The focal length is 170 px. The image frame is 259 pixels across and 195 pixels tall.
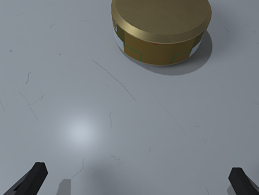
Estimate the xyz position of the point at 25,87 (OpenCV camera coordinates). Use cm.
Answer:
(-8.6, -0.8, 14.6)

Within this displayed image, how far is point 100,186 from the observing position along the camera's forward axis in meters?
0.111

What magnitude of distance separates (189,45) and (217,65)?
0.131ft

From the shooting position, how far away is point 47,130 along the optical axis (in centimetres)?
12.9

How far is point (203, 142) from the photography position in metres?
0.122

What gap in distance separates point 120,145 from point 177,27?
0.097 m

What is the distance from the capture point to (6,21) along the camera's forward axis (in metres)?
0.183

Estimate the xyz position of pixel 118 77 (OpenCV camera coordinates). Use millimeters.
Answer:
(-10, -17, 149)

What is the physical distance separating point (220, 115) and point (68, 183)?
119mm

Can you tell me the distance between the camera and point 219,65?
0.504 feet

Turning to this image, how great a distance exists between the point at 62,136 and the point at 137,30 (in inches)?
3.74

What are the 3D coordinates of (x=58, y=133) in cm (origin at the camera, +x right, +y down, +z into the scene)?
(-5.1, 2.6, 12.7)

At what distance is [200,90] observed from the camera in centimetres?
14.2

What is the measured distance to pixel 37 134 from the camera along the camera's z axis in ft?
0.419

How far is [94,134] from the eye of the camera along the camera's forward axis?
0.127 metres

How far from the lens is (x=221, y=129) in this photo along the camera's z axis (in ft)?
0.415

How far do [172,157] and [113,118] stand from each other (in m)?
0.051

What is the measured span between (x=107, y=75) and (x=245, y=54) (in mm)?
132
